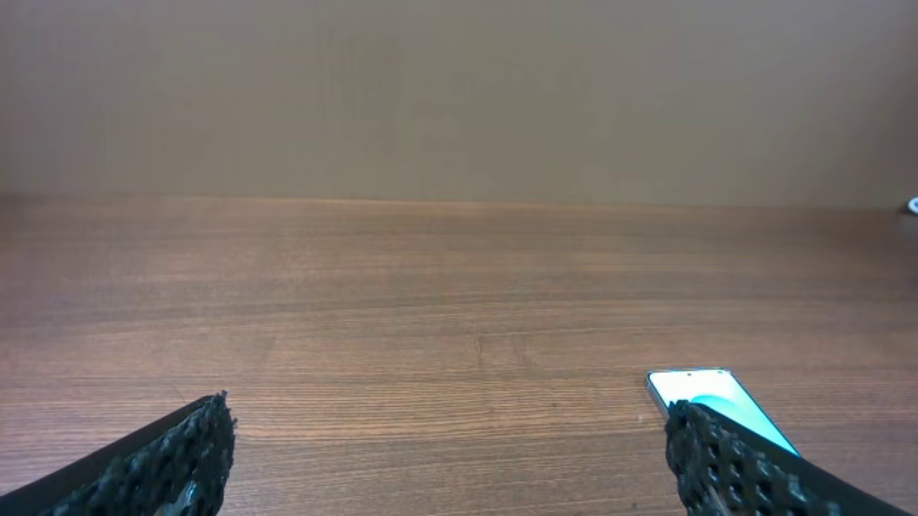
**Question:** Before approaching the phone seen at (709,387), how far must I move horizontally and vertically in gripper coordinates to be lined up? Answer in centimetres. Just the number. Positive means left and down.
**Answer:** -18.6, 16.5

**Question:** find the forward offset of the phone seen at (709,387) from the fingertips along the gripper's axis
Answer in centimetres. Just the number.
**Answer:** 19.7

